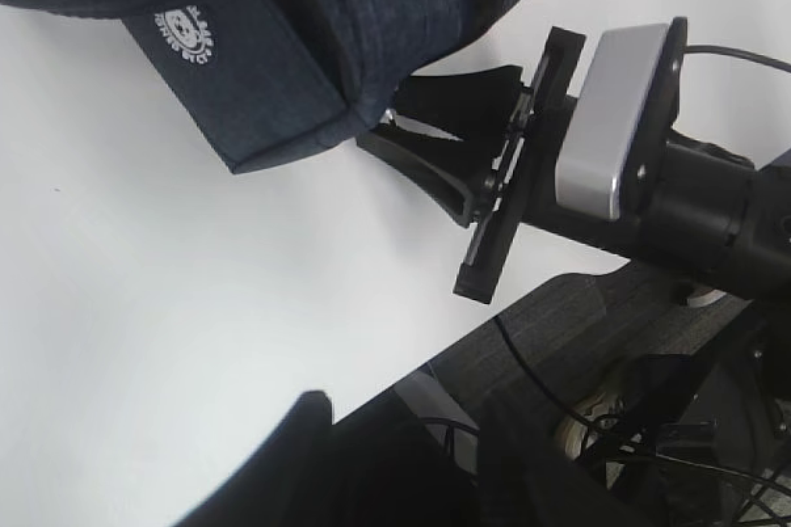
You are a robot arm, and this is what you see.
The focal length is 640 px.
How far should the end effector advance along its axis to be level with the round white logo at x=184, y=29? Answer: About 18.8 cm.
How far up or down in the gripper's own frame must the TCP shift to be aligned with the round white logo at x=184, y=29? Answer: Up 6.8 cm.
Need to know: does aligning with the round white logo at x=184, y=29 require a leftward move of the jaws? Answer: Yep.
